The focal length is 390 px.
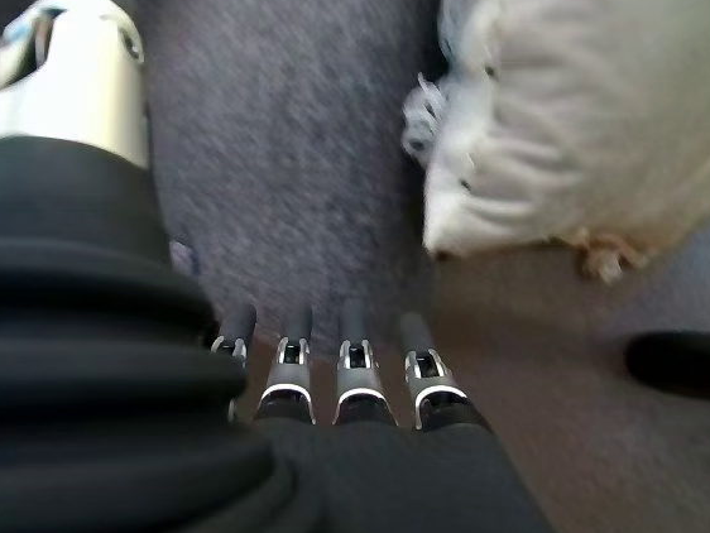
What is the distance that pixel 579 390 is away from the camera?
1.756 ft

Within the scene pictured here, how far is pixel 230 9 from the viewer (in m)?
0.348

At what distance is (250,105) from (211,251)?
141mm

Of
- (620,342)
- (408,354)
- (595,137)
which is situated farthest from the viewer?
(620,342)

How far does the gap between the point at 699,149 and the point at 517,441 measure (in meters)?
0.417

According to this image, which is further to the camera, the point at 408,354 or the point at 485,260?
the point at 485,260

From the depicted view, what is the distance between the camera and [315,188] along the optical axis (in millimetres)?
284

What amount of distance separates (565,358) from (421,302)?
30.9cm

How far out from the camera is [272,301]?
309 millimetres

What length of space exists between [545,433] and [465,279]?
0.702 feet

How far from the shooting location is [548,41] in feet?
0.775

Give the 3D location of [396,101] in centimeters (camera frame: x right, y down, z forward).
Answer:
(2.9, -12.0, 27.8)

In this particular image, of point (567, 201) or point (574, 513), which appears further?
point (574, 513)

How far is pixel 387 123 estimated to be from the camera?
27.6 centimetres

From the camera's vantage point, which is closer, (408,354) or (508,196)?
(408,354)

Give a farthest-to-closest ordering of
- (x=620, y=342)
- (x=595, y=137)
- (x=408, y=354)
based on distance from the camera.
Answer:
(x=620, y=342) → (x=595, y=137) → (x=408, y=354)

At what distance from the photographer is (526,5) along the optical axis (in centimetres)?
23.9

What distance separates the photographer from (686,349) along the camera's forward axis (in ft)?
1.525

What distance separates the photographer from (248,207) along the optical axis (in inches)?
12.85

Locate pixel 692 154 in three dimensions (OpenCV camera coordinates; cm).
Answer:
(23.5, -8.0, 30.1)

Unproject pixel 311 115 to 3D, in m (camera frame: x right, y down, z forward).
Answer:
(-0.033, -0.115, 0.285)

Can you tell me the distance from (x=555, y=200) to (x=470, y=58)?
0.357ft

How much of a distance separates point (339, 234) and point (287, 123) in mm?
102
